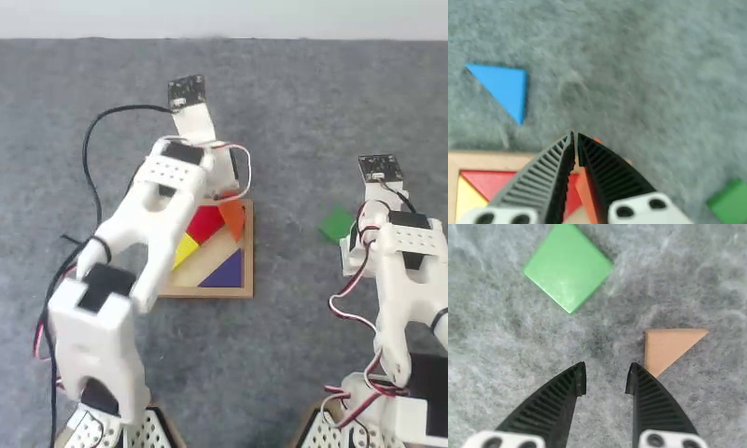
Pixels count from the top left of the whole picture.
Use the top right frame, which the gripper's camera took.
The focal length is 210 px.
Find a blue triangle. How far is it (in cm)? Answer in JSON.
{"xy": [504, 86], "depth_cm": 13.1}
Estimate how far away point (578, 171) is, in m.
0.149
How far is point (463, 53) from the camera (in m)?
0.133
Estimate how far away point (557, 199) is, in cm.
8.8
